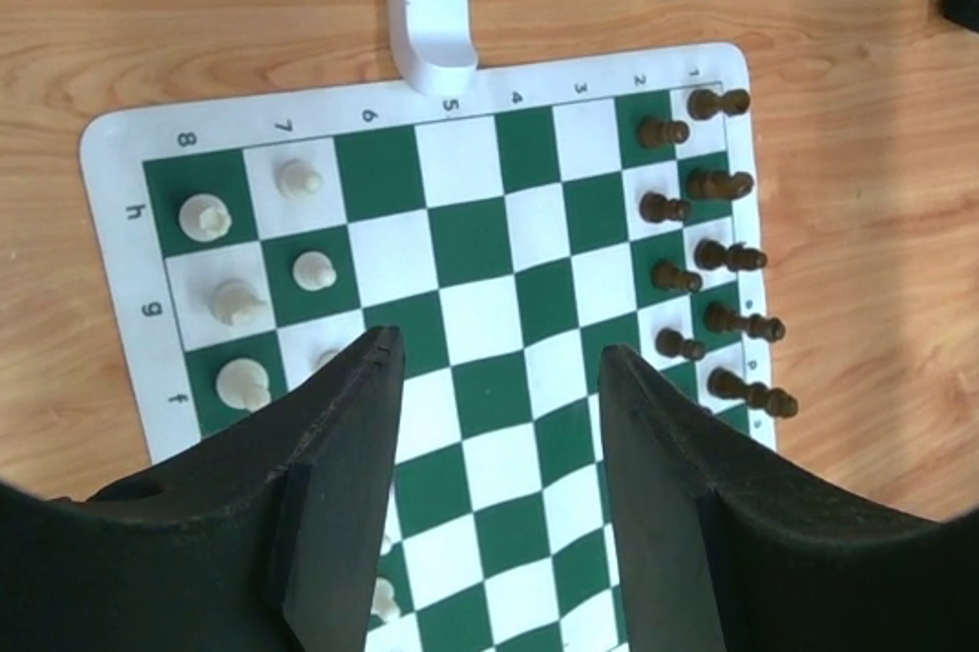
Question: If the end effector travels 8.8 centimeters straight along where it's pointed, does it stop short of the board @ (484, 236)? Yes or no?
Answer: yes

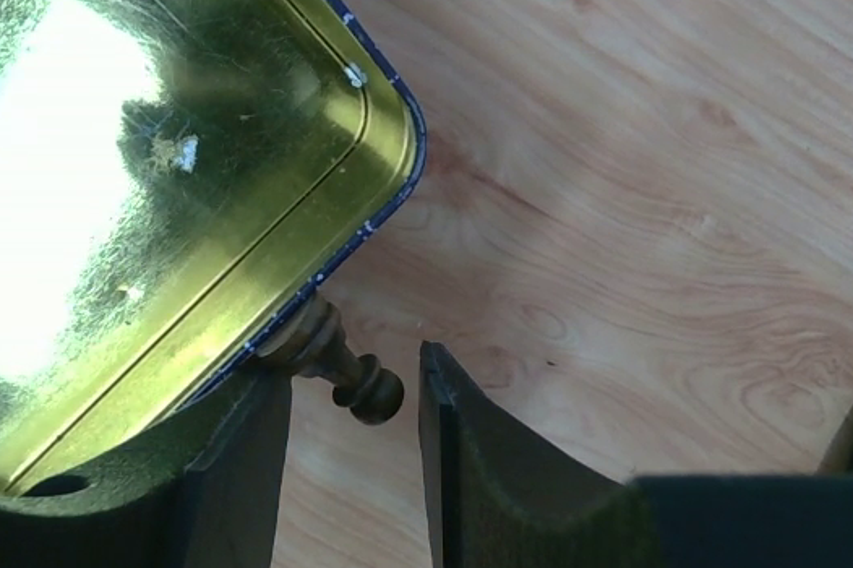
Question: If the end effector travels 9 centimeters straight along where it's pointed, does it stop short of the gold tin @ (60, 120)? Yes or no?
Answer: no

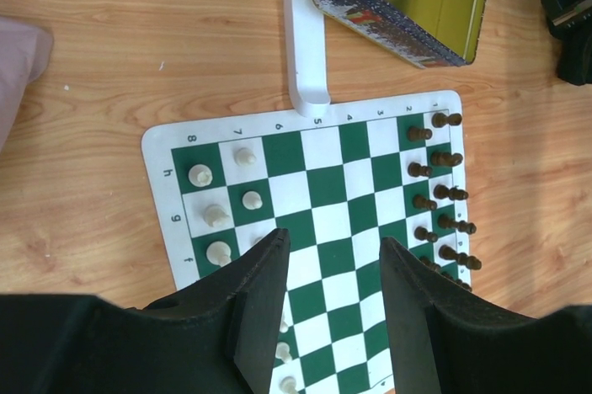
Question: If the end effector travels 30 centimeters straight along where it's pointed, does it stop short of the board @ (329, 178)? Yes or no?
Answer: no

